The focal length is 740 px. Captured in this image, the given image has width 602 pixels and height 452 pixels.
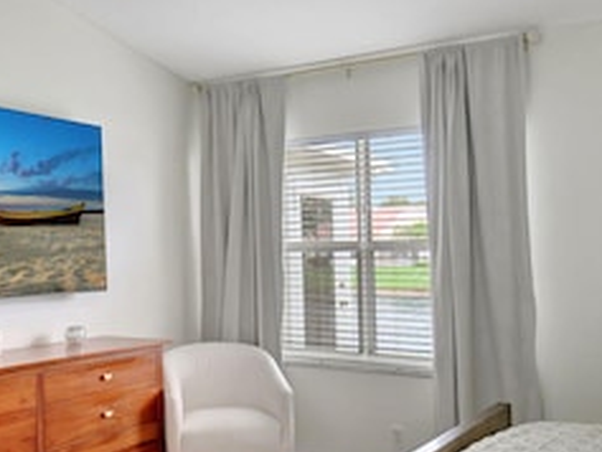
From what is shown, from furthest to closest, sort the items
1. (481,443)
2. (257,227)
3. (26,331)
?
(257,227)
(26,331)
(481,443)

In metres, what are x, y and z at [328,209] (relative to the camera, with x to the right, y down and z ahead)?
(0.16, -0.08, 4.29)

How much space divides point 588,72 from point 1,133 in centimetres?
274

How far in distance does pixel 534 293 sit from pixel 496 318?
0.73 feet

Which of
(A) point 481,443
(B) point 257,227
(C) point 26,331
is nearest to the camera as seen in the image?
(A) point 481,443

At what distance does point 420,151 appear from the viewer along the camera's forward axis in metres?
4.03

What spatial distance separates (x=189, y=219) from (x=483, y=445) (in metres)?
2.83

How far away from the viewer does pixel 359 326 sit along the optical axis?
416cm

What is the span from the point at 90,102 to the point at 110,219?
2.05ft

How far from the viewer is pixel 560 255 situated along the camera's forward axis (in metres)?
3.58

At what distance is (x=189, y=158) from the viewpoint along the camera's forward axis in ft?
15.4

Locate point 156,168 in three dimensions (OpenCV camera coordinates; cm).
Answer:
(-85, -32, 442)

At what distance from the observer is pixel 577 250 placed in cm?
354

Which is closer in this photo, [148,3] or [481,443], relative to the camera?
[481,443]

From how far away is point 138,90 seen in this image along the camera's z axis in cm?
431

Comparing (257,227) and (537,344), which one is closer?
(537,344)

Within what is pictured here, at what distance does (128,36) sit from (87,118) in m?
0.52

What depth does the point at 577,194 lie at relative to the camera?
355 centimetres

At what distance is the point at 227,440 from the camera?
3.53m

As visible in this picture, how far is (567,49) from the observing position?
11.9ft

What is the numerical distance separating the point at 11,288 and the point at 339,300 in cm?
177

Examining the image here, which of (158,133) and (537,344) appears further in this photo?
(158,133)

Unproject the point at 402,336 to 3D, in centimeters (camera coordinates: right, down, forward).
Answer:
(56, 61, 402)
